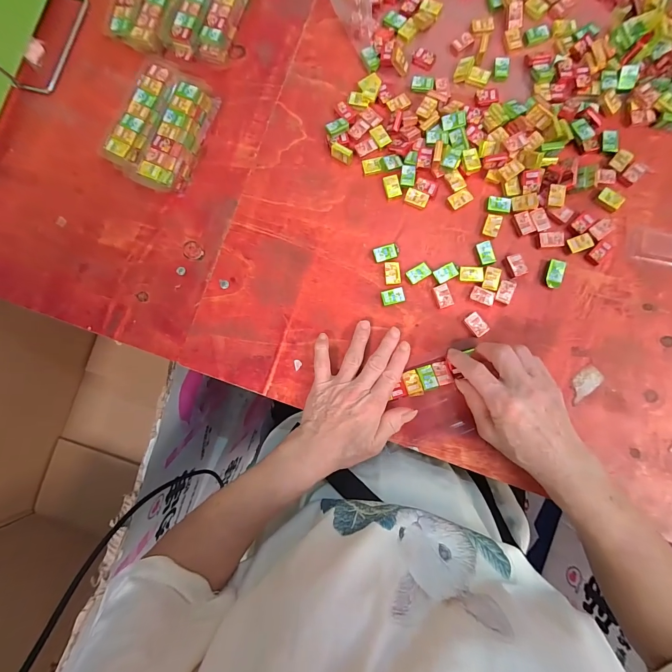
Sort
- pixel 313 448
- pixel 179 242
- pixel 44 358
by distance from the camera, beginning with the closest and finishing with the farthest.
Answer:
pixel 313 448, pixel 179 242, pixel 44 358

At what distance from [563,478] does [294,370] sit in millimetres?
276

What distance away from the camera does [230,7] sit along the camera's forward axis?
1.319ft

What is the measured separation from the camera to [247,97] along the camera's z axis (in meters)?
0.416

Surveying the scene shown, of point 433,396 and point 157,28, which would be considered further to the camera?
point 157,28

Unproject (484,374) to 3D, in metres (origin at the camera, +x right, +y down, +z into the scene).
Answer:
(0.139, 0.036, 0.303)

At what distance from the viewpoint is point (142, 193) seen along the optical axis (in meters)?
0.407

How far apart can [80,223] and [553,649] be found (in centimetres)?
60.9

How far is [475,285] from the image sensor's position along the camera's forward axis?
366 millimetres

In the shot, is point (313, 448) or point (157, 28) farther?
point (157, 28)

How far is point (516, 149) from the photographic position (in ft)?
1.186

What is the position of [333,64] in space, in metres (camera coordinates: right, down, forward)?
(-0.003, -0.344, 0.410)

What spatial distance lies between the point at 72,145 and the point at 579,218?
25.27 inches

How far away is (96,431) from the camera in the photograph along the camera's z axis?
794 mm

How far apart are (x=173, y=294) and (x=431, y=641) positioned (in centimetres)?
40.1

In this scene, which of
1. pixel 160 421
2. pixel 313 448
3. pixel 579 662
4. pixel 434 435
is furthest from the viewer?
pixel 160 421

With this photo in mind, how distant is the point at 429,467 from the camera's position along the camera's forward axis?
0.374 metres

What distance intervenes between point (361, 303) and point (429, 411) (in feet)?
0.470

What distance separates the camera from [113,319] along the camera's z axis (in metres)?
0.396

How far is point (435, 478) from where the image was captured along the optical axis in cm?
36.1

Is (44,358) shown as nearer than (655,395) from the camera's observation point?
No

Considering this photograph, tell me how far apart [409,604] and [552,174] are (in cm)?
43.5

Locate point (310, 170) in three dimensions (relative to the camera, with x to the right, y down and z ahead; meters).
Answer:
(-0.032, -0.205, 0.400)
